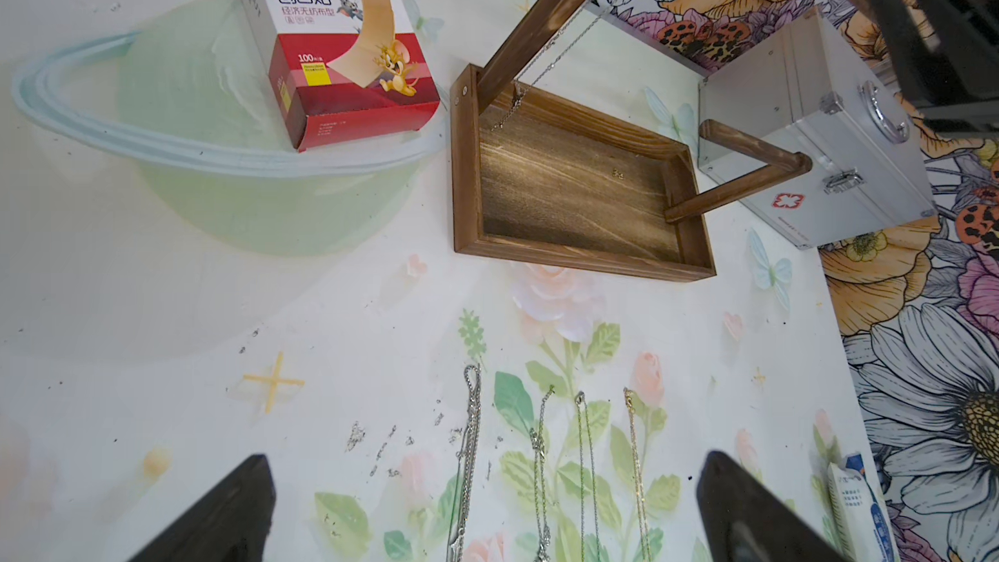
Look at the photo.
Image vertical correction to aim the gripper at the bandage box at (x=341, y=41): Up
fingertip approach offset of the bandage box: 26.5 cm
TCP to the jewelry display stand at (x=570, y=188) along tool axis: 35.2 cm
the bandage box side-to-side offset from the jaws: Left 10.4 cm
